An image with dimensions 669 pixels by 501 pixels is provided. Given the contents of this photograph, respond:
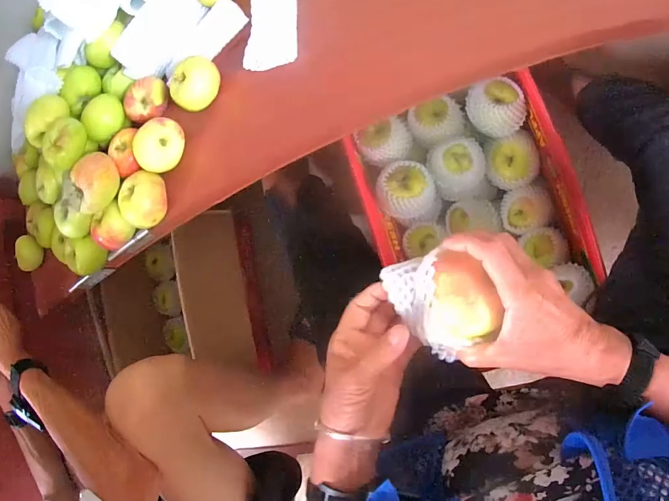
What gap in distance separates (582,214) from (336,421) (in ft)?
1.24

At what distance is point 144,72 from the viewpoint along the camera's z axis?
454 millimetres

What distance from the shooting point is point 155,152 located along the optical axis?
1.361 ft

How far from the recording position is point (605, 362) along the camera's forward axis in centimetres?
22.6

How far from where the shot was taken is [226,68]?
17.50 inches

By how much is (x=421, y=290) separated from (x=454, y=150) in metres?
0.27

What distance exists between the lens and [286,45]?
383 millimetres

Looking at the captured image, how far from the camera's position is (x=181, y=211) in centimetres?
47.5

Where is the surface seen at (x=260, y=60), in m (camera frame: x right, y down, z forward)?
(-0.086, -0.197, 0.389)

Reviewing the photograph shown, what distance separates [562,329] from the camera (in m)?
0.24

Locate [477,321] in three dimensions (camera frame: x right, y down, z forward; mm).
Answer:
(101, 51, 274)

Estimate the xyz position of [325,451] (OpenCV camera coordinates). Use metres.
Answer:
(-0.013, 0.154, 0.287)

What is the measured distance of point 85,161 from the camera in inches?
15.84

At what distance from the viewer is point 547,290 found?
0.814 feet

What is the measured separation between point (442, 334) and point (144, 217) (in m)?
0.34
